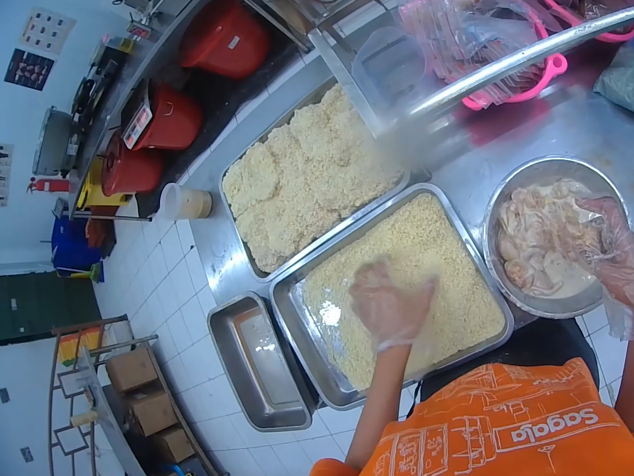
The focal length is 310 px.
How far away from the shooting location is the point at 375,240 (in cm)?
53.4

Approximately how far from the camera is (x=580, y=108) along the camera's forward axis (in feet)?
1.229

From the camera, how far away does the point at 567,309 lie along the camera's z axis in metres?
0.324

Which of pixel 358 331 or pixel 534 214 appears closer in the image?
pixel 534 214

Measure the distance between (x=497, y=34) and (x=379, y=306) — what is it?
1.428ft

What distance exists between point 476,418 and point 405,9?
597 mm

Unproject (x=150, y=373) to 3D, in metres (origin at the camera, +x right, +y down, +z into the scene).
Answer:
(-1.483, 1.079, 2.185)

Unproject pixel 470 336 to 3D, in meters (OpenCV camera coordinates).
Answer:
(0.241, 0.161, 0.436)

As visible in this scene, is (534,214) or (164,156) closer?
(534,214)

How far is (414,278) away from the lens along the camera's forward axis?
0.476 m

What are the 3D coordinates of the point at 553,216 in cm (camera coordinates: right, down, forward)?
(34.0, -3.5, 35.8)

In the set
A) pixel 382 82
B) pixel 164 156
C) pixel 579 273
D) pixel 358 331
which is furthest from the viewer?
pixel 164 156

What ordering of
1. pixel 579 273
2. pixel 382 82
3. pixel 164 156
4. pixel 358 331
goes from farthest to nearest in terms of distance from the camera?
pixel 164 156
pixel 358 331
pixel 382 82
pixel 579 273

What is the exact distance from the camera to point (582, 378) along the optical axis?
199mm

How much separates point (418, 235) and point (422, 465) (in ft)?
1.241

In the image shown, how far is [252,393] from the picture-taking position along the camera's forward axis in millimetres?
679

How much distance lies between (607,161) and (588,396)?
0.402 m

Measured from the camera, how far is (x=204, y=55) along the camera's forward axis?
4.637 ft

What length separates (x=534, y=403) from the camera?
198 mm

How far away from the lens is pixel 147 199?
7.992 ft

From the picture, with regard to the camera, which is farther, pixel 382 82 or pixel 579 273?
pixel 382 82

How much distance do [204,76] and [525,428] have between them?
2.300 m

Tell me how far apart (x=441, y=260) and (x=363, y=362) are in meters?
0.247
